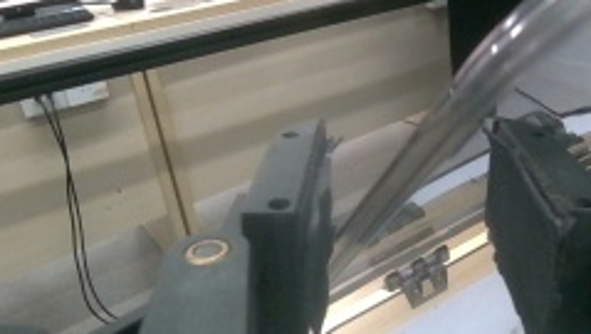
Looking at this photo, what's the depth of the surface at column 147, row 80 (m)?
1.301 m

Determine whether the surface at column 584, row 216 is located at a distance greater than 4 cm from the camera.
yep

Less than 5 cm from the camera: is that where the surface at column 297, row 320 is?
nope

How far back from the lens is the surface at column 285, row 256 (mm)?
77 mm

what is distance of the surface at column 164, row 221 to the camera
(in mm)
1476 mm

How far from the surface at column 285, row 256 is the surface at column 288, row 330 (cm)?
1.2 cm

